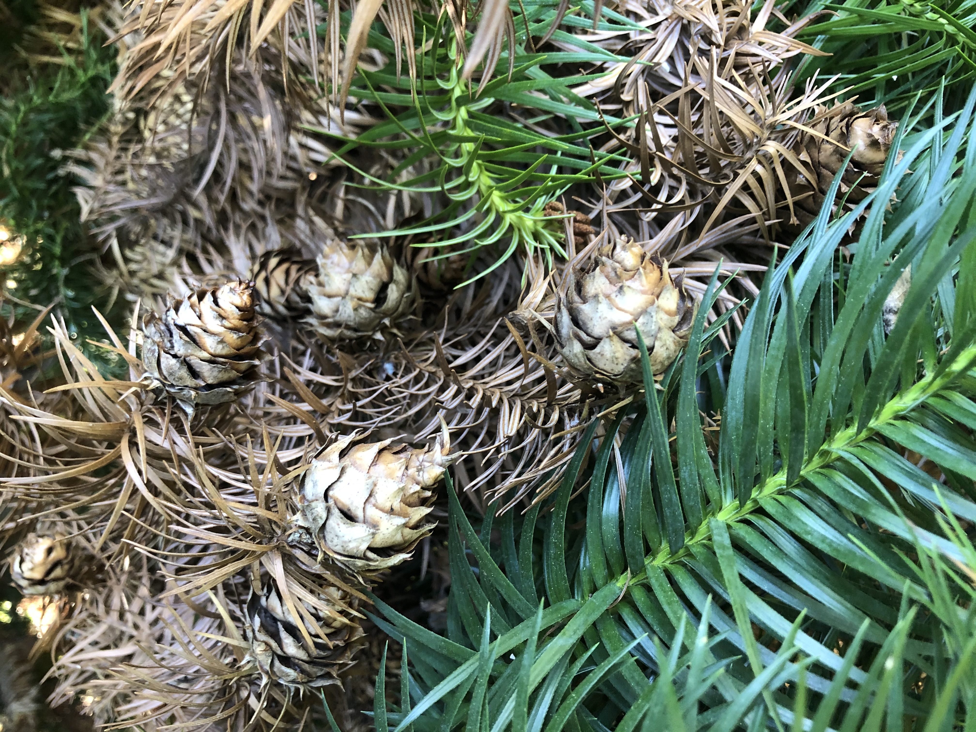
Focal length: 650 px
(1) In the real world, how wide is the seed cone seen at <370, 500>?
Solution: Around 1.1in
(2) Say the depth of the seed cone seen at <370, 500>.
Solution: Around 5.4in
